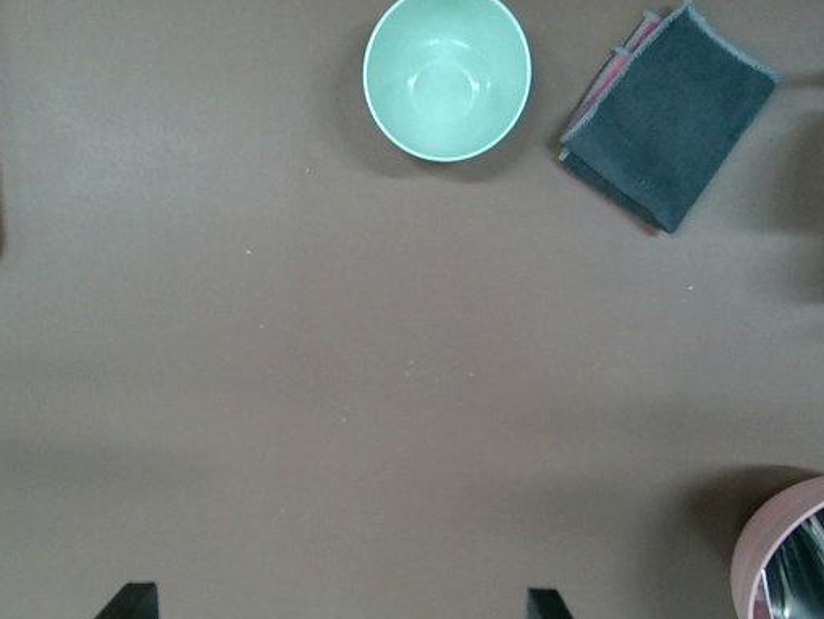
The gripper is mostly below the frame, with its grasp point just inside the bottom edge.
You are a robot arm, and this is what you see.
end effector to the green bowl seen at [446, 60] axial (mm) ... 354
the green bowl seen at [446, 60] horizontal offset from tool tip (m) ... right by 0.059
